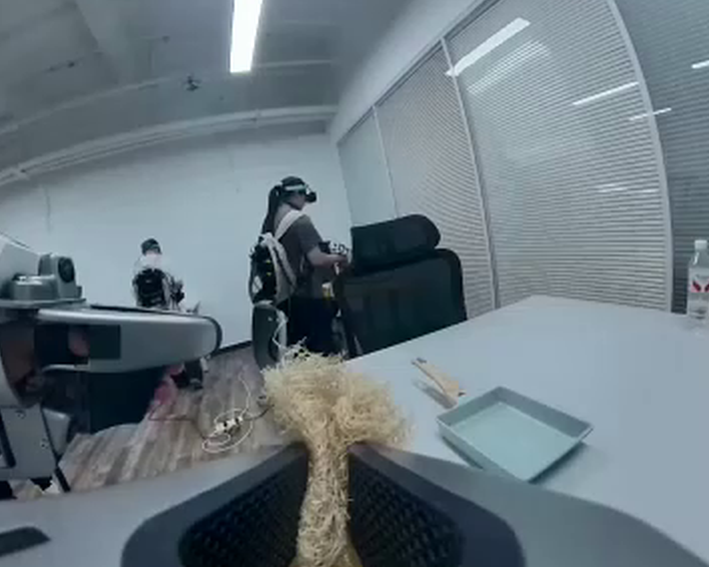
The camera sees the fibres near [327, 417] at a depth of 10.5 cm.
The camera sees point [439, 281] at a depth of 100.1 cm.
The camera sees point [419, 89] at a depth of 187.4 cm.
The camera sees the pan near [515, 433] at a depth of 39.2 cm.
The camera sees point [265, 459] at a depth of 8.7 cm.
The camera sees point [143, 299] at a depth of 200.3 cm.
